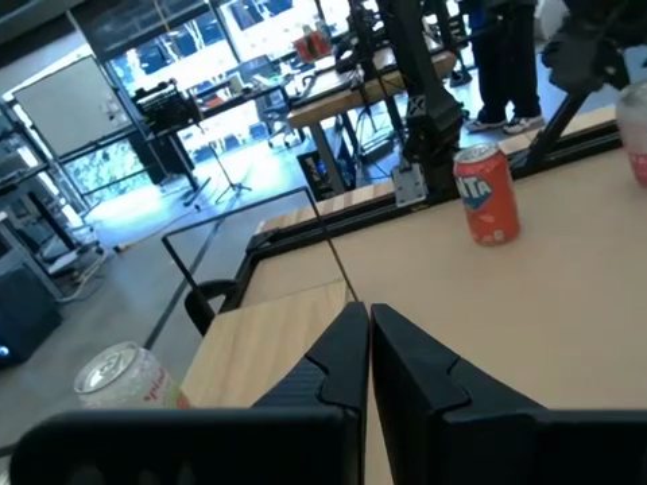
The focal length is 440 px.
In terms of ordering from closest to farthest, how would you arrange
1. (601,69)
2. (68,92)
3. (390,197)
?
(601,69) → (390,197) → (68,92)

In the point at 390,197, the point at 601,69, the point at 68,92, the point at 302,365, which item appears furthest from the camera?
the point at 68,92

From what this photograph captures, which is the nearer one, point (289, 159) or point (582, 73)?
point (582, 73)

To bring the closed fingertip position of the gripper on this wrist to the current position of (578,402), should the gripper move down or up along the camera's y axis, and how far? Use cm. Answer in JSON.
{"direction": "down", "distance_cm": 11.2}

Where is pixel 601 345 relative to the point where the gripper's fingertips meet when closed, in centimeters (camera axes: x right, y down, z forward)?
(24.2, 7.3, 28.1)

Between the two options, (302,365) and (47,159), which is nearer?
(302,365)

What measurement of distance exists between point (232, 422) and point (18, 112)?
4.29m

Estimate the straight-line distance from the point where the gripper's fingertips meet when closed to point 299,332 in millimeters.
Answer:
399

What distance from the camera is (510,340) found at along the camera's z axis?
437 millimetres

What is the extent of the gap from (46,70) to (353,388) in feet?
14.70

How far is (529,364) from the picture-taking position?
40.4 cm

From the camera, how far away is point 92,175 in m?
3.78

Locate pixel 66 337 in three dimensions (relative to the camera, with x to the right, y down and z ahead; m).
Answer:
(-1.501, 0.555, 2.535)

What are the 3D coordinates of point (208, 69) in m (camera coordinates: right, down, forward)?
(-0.974, -1.464, 3.693)

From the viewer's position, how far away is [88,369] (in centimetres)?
35.2

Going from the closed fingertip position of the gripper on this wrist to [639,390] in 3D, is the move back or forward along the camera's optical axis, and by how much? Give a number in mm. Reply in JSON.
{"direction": "forward", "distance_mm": 233}

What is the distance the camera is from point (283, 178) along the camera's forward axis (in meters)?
3.29

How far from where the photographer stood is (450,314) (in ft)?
1.64

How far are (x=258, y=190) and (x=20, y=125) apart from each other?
1.85 metres

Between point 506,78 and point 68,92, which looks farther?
point 68,92

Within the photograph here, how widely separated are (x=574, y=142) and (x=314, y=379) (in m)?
0.78

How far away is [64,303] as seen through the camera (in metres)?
2.99

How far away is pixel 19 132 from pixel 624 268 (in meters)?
3.92

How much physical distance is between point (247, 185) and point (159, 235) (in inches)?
31.23

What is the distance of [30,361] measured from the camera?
2.44 meters

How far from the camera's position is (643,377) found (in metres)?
0.35

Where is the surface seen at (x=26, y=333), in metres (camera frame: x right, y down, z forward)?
(-1.741, 0.533, 2.537)
